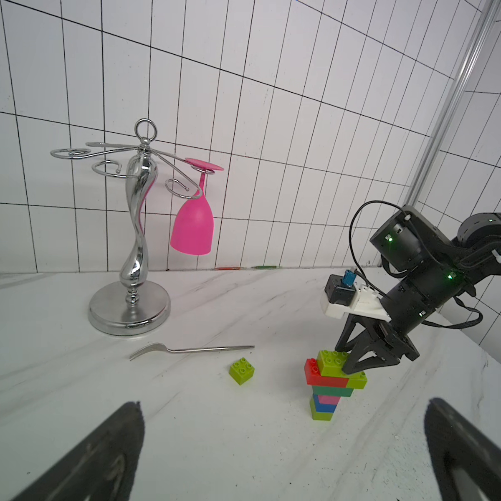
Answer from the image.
TCP to the small lime brick at (242, 371) along tool axis:
11.1 inches.
left or right the small lime brick at (242, 371):
Left.
